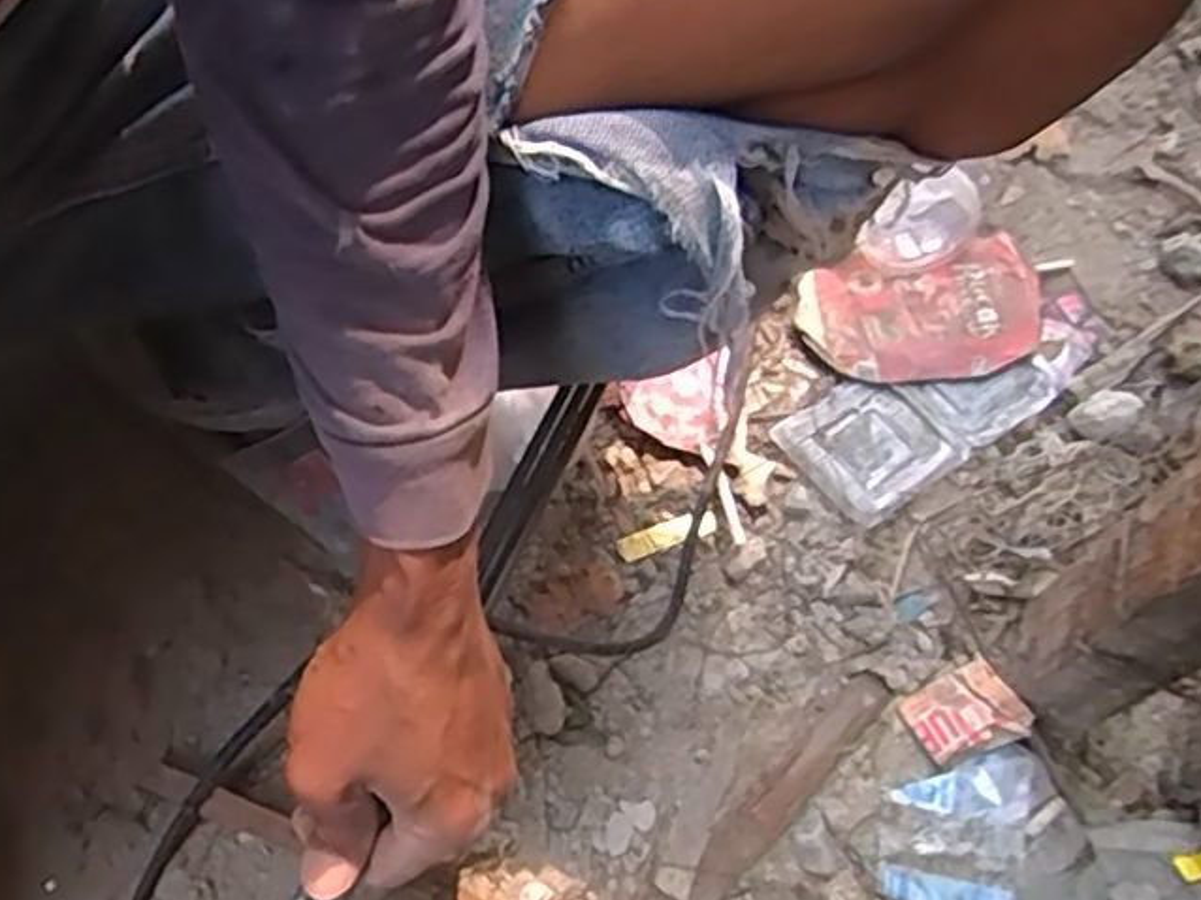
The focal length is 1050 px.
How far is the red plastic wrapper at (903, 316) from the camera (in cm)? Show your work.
Endpoints: (794, 327), (1040, 290)
Actual size ≈ 15.0 cm
Size in the image = sqrt((1040 - 794)^2 + (327 - 290)^2) = 249 px
Depth = focal length * actual size / size in the image = 1050 * 15.0 / 249 = 63.3 cm
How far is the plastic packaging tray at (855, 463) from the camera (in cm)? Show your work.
Endpoints: (822, 396), (908, 500)
Actual size ≈ 7.8 cm
Size in the image = sqrt((908 - 822)^2 + (500 - 396)^2) = 135 px
Depth = focal length * actual size / size in the image = 1050 * 7.8 / 135 = 60.7 cm
